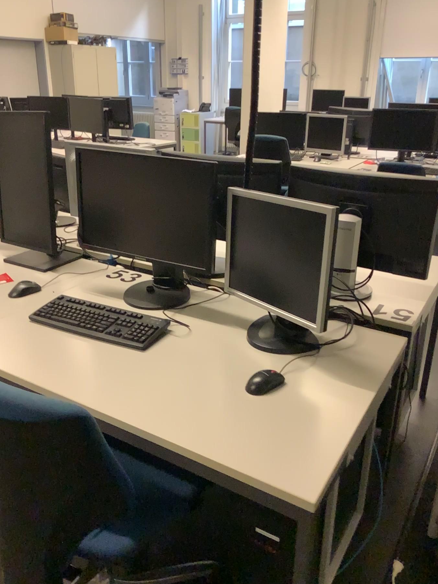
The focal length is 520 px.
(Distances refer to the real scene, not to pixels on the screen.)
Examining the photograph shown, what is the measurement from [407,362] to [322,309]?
1.78ft

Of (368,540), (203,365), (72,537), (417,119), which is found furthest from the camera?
(417,119)

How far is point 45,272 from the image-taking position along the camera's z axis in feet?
7.00

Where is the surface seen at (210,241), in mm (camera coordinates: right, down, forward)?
(-28, -167, 1685)

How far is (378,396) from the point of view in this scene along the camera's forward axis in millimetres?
1392

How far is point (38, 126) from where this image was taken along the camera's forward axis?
2.02 meters

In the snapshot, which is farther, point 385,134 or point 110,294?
point 385,134

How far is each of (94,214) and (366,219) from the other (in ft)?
3.22

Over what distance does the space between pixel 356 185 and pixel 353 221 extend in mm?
572

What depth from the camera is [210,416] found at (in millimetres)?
1251

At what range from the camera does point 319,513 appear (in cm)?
109

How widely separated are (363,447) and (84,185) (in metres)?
1.29

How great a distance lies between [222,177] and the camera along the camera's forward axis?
1725 mm

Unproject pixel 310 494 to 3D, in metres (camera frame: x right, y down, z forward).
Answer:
(0.18, 0.40, 1.03)

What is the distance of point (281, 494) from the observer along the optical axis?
1054 millimetres

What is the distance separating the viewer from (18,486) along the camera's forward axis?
3.60 feet

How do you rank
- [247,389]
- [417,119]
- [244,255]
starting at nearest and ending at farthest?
[247,389], [244,255], [417,119]

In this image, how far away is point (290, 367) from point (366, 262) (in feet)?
2.24

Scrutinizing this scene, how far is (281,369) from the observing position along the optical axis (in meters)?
1.45

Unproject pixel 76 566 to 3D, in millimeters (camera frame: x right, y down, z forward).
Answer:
(-344, 666, 1264)

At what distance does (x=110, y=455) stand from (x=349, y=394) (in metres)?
0.63

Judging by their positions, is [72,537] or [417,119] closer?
[72,537]

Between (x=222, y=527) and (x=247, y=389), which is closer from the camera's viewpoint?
(x=247, y=389)
